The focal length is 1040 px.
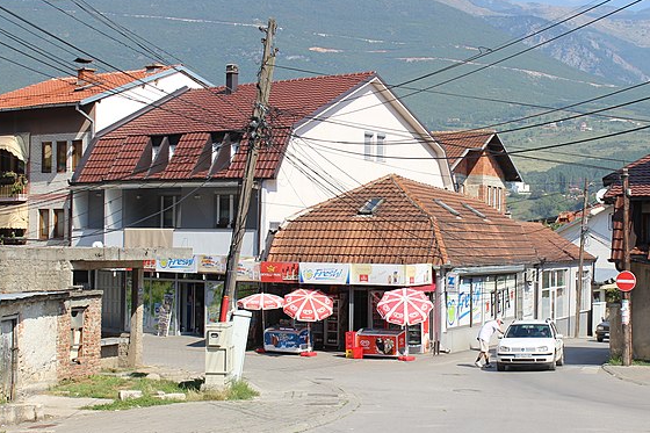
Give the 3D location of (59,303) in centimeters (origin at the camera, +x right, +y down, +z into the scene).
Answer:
(-590, 194, 2350)

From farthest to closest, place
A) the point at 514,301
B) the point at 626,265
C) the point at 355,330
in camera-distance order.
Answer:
the point at 514,301 > the point at 355,330 > the point at 626,265

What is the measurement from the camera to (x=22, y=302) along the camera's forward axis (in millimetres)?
21363

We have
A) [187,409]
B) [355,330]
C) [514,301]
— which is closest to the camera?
[187,409]

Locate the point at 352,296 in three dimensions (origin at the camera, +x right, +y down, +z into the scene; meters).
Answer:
(0.98, 2.87, 37.30)

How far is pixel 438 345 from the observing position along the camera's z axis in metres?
37.6

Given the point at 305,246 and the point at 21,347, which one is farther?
the point at 305,246

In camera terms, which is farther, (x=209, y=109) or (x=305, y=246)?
(x=209, y=109)

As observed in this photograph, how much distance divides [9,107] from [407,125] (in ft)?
61.9

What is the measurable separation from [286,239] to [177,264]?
17.5 ft

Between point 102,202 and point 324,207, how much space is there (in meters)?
11.3

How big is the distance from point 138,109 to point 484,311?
19.2 m

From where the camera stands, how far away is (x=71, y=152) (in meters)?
48.5

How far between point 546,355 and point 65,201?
995 inches

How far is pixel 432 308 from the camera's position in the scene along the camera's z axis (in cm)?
3621

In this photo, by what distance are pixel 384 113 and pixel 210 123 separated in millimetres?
8358

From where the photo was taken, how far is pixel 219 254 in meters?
42.0

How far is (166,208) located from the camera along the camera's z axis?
44.9 m

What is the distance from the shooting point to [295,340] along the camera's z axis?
3709cm

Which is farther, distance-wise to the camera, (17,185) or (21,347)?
(17,185)

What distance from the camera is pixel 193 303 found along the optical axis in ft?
144

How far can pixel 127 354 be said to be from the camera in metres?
29.2

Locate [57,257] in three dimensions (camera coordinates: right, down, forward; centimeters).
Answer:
(-649, 98, 2561)
